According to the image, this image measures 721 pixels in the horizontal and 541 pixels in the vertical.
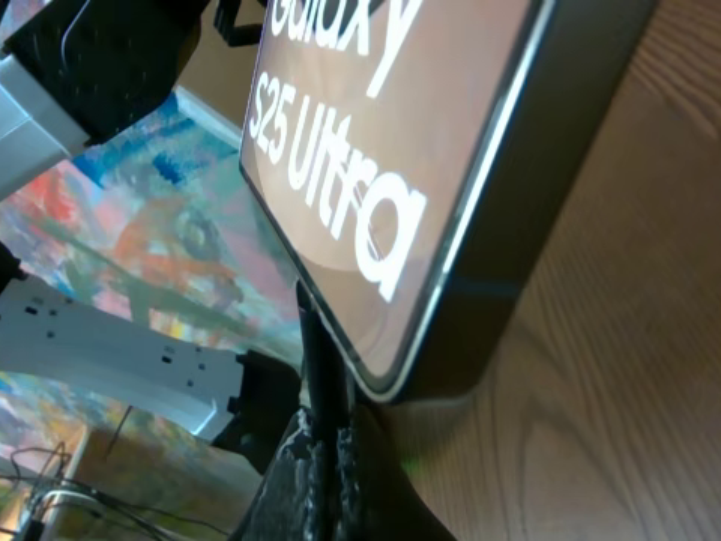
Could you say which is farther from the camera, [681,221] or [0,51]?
[681,221]

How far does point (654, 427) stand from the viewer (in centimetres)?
32.6

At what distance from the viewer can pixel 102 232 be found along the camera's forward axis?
0.991 m

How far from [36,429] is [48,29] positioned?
1.576m

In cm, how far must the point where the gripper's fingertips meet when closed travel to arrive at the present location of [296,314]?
108.2

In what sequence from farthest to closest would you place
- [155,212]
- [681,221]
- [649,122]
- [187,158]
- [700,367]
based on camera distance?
[155,212] > [187,158] > [649,122] > [681,221] > [700,367]

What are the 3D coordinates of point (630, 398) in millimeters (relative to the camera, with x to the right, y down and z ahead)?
(182, 87, 346)

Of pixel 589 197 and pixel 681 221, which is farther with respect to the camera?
pixel 589 197

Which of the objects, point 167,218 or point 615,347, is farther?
point 167,218

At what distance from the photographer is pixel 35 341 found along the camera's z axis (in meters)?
0.337

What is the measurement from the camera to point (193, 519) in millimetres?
1579

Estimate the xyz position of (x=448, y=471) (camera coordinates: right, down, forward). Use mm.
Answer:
(74, 171, 423)

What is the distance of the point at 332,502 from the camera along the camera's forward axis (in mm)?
64

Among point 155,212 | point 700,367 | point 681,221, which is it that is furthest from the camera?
point 155,212

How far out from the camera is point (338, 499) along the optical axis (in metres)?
0.065

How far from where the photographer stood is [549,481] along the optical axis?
1.168 feet

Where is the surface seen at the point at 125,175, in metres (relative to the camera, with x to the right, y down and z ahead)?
(-0.456, -0.185, 0.906)

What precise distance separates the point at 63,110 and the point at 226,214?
30.72 inches

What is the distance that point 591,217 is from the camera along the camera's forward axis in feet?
1.480

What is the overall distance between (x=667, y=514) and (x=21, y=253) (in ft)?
3.926

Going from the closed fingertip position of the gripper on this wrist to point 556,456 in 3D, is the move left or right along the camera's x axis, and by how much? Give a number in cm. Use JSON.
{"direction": "right", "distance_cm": 14.8}

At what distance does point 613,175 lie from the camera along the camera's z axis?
45.7 centimetres

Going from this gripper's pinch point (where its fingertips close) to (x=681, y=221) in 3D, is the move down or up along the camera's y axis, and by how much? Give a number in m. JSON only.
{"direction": "up", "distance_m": 0.071}

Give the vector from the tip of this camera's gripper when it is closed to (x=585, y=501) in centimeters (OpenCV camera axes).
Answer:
(15.5, 11.7, 23.7)

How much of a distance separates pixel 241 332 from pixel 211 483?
0.596m

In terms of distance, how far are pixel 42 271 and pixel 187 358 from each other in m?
0.878

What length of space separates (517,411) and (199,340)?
97.6 cm
